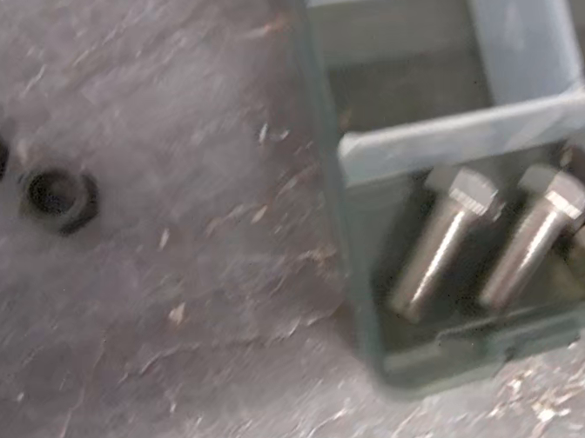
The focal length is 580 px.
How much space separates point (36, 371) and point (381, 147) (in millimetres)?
131

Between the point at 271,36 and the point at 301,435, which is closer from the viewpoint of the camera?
the point at 301,435

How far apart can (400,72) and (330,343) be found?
98mm

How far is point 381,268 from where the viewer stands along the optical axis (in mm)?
204

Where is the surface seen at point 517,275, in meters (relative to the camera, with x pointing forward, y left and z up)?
(0.193, -0.079, -0.018)

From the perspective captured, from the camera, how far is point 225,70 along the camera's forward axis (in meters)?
0.22

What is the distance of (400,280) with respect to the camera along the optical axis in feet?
0.64

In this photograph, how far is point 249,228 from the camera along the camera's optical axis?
8.23 inches

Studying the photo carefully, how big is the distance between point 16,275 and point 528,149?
0.18 m

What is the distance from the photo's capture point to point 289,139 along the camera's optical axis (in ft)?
0.71

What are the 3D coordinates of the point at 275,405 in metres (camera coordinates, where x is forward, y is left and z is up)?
(0.199, 0.004, -0.060)

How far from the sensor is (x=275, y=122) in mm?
216

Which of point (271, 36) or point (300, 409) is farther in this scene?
point (271, 36)

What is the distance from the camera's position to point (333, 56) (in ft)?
0.72

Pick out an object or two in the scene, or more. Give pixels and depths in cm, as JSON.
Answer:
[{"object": "silver screws", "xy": [536, 222], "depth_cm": 19.3}, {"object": "organizer box", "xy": [510, 353], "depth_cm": 16.1}]

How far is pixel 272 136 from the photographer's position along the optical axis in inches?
8.46

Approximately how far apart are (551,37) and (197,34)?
123 millimetres
